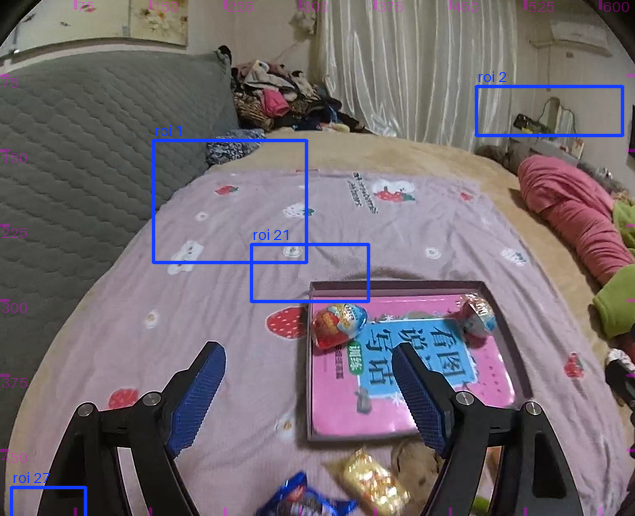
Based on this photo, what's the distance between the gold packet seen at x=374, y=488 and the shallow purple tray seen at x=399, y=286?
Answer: about 292 mm
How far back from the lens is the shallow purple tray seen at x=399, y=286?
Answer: about 393 mm
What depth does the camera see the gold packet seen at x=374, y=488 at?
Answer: about 169 mm
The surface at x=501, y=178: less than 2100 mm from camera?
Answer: yes
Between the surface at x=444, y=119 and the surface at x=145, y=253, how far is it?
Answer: about 2734 mm
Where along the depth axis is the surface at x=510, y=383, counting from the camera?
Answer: about 260 mm
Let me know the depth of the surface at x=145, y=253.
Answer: about 459 mm
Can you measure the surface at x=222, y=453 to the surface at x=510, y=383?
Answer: about 385 mm
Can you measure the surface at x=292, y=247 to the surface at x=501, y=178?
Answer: about 1144 mm
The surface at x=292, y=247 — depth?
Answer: about 481 mm
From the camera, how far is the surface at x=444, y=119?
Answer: about 2131 mm
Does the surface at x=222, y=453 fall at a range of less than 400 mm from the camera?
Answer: yes
